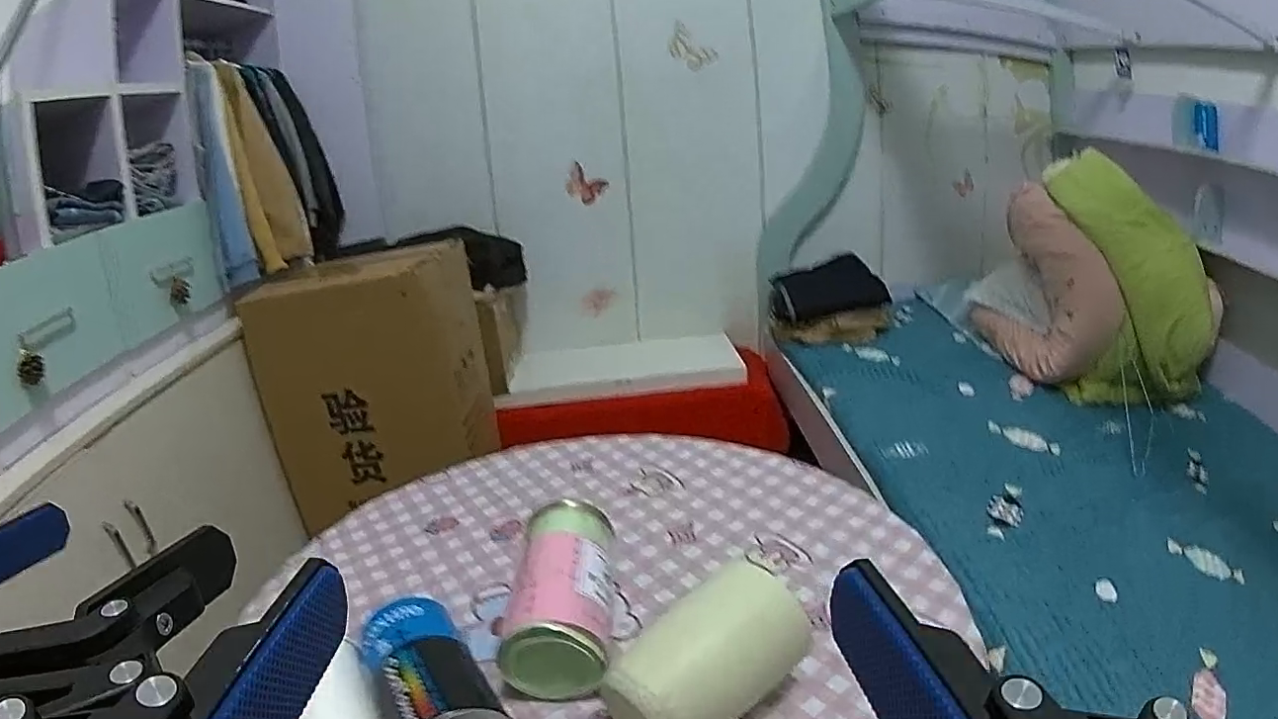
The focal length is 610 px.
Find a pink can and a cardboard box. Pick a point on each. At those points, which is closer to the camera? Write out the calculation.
Pink can: at (561, 600), depth ≈ 34.7 cm
Cardboard box: at (369, 369), depth ≈ 115.3 cm
Depths: 34.7 < 115.3
Closer to the camera: pink can
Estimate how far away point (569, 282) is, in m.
1.807
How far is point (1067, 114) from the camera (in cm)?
140.5
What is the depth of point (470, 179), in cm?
168.6
